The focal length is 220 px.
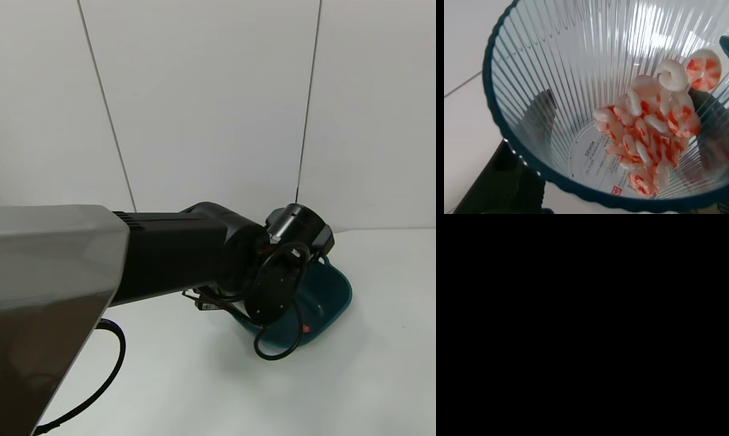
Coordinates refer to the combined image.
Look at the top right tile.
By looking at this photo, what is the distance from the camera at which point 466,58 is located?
405 millimetres

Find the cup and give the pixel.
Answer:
(641,94)

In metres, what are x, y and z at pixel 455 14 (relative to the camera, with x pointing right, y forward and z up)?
(-0.199, 0.354, 0.141)

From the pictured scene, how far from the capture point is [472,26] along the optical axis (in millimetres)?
364

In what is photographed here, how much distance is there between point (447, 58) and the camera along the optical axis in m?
0.40

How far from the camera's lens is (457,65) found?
408 mm

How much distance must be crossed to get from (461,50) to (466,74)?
49mm

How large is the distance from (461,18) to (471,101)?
0.16 meters

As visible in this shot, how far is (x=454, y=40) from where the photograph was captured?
379 millimetres

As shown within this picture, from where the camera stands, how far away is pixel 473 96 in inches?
17.52

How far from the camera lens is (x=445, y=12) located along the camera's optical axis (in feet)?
1.16

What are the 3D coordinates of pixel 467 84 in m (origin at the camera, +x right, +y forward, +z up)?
(-0.220, 0.433, 0.042)

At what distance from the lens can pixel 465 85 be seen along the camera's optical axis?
17.06 inches
